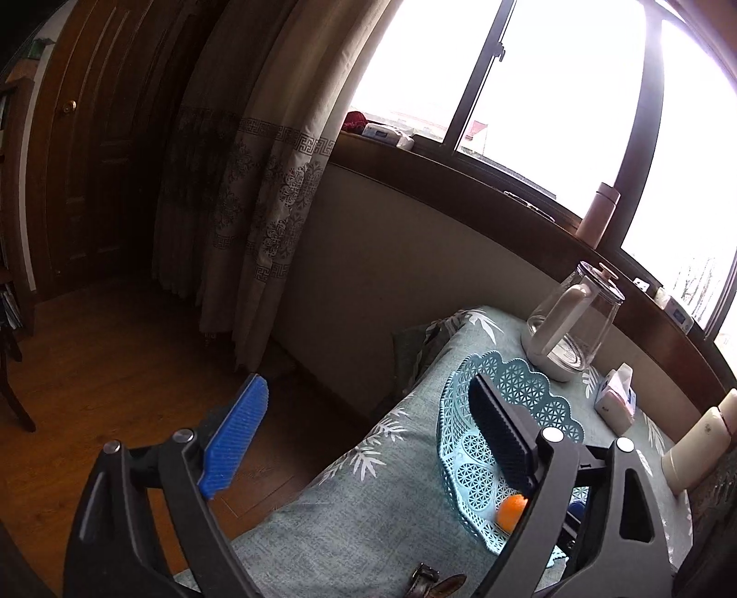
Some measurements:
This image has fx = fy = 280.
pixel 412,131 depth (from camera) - 74.9 centimeters
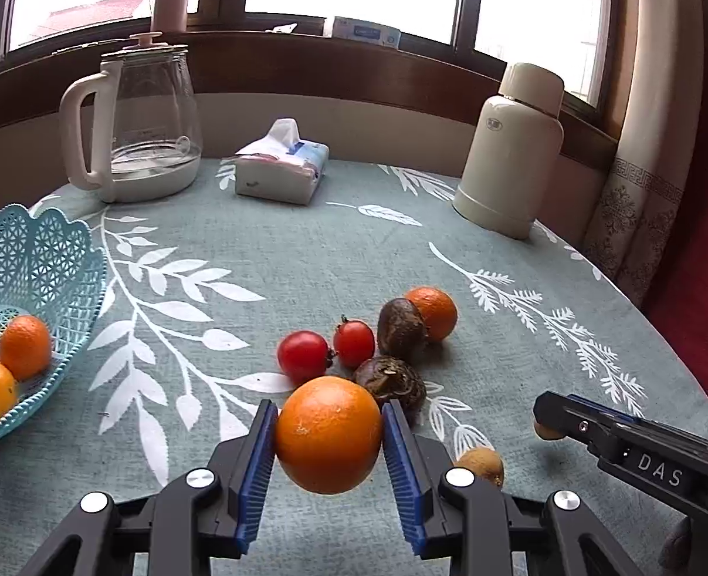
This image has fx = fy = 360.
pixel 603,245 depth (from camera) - 85.9 centimeters
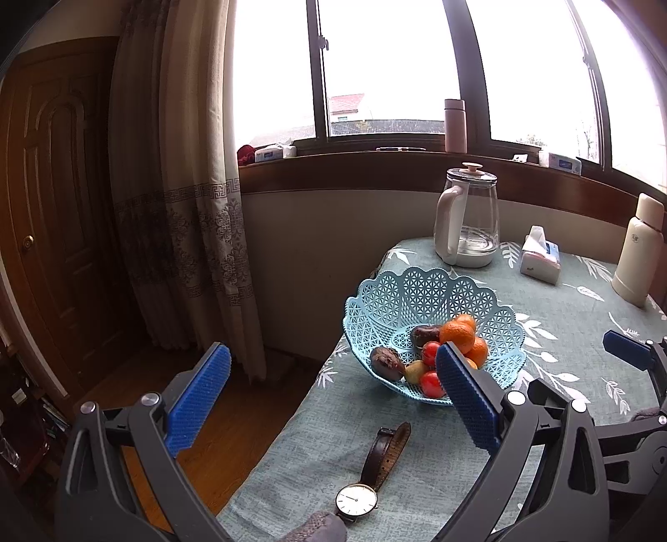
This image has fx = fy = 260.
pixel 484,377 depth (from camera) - 7.9 centimeters
